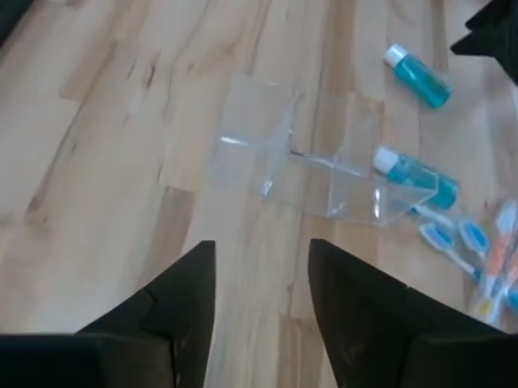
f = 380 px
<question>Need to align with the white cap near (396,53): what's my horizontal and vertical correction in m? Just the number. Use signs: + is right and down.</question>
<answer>0.185, -0.052</answer>
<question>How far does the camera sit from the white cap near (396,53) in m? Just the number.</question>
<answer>0.455</answer>
